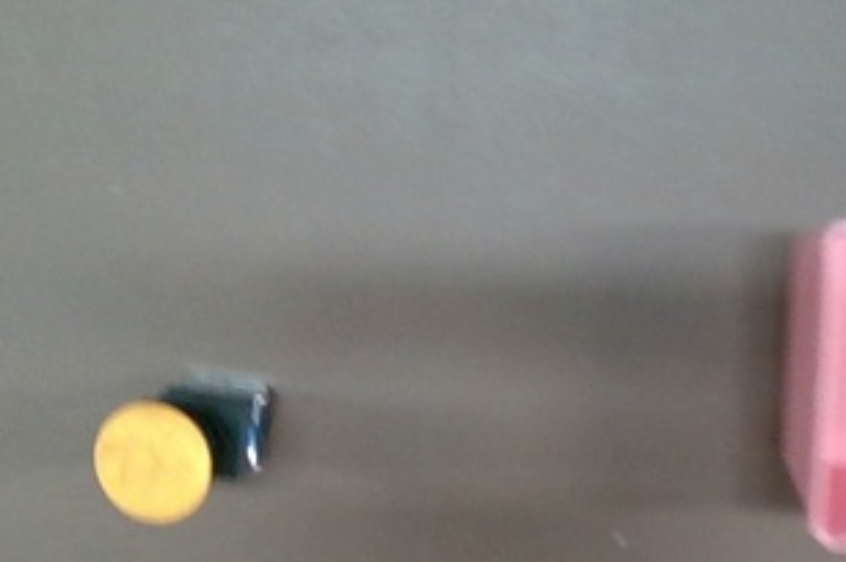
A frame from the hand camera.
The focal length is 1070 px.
<question>If I'm looking through this camera, how far away is the yellow cap seen at (152, 453)? A rough figure will do.</question>
<answer>14 in</answer>
<question>narrower than 0.7 in, the yellow cap seen at (152, 453)? Answer yes or no.</question>
<answer>no</answer>
